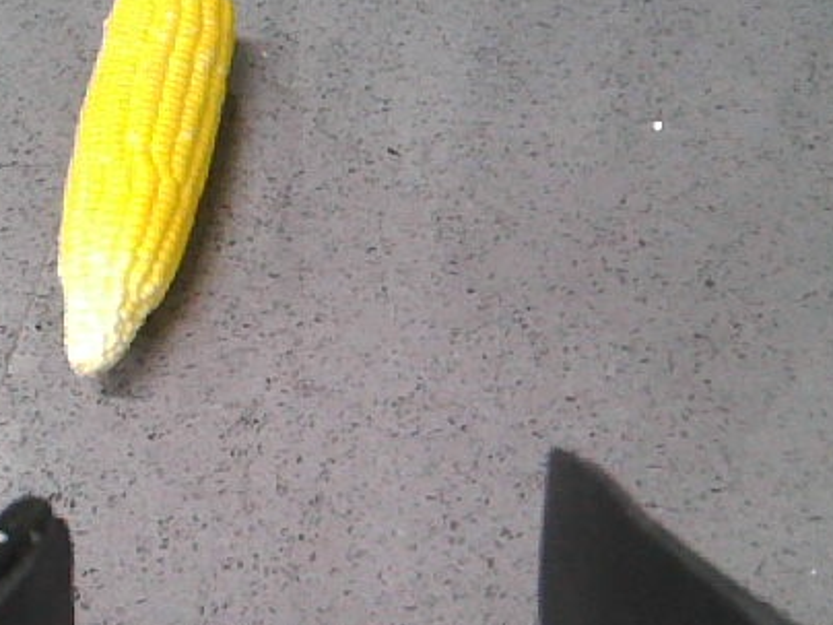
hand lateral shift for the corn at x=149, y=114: Left 0.05m.
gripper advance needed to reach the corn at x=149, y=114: 0.26m.
